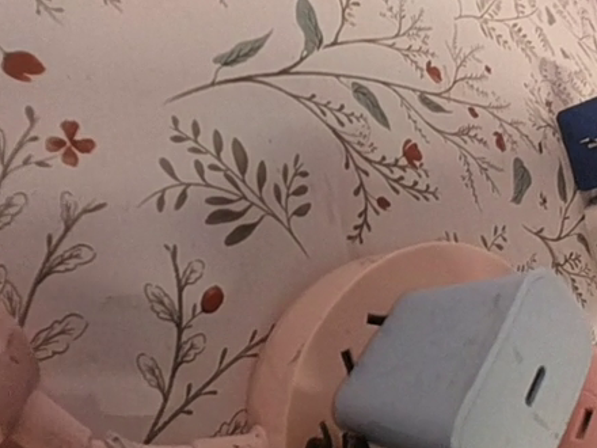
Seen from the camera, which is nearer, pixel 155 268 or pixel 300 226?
pixel 155 268

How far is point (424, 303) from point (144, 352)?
0.068m

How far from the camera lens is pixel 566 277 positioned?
242 mm

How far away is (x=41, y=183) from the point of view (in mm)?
103

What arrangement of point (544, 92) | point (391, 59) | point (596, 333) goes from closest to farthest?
point (391, 59), point (596, 333), point (544, 92)

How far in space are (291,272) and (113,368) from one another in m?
0.059

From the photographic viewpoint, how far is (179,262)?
11.9cm

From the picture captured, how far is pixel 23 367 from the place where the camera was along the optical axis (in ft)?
0.222

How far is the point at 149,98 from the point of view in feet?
0.407

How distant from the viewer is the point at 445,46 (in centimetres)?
21.9

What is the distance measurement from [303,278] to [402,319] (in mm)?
52

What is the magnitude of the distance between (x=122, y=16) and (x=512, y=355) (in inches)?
5.27

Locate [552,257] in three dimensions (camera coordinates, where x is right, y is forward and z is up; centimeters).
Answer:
(14.5, 23.7, -1.9)

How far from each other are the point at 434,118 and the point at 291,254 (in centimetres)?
10.2

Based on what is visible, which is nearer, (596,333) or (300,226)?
(300,226)

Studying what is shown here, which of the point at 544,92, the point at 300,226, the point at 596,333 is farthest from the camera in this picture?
the point at 544,92

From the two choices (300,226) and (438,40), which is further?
(438,40)

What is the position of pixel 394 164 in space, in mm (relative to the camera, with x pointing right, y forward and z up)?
(37, 174, 23)

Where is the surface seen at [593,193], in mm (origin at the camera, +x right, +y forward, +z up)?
(220, 298, 23)

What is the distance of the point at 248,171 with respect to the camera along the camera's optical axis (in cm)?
13.7

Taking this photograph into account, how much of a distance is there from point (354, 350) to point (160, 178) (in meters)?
0.067

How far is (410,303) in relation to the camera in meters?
0.093

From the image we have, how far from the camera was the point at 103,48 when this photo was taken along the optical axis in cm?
11.8
